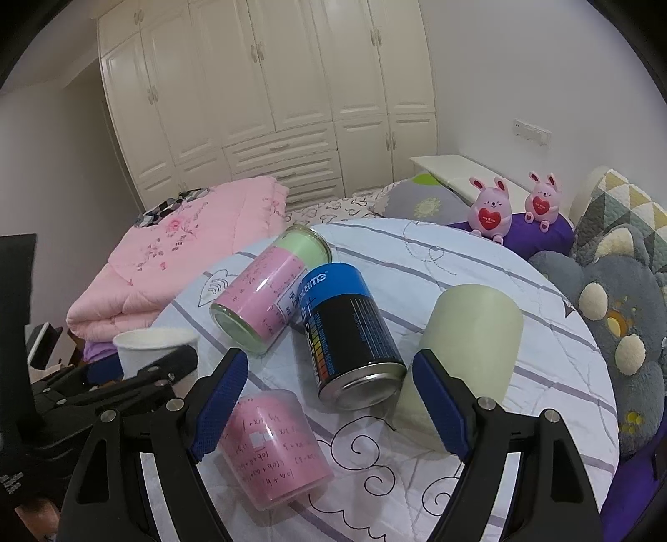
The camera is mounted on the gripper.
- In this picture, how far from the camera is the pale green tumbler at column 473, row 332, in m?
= 0.141
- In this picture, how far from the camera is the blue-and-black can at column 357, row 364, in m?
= 0.152
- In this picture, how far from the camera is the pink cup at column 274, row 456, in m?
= 0.117
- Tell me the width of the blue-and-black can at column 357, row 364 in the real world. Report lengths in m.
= 0.058
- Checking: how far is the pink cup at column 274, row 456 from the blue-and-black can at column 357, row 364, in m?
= 0.075
